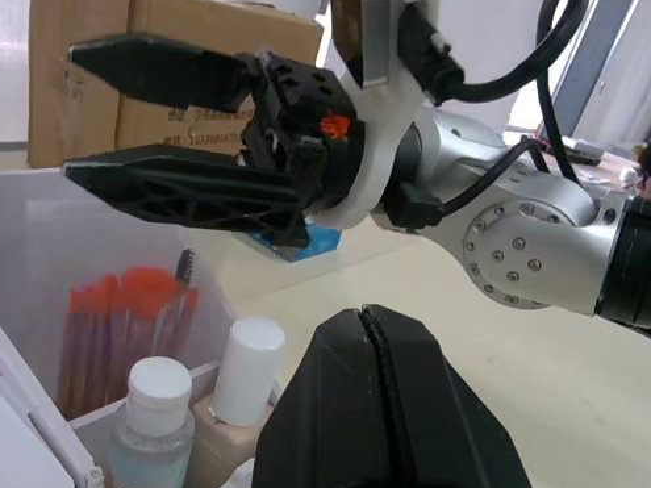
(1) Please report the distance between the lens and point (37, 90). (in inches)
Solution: approximately 21.2 in
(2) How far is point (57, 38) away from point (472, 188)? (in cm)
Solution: approximately 46.7 cm
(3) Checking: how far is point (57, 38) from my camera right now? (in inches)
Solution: approximately 20.0 in
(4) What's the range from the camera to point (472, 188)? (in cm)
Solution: approximately 23.1 cm
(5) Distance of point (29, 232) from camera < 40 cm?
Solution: yep
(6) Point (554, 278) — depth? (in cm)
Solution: approximately 23.2 cm
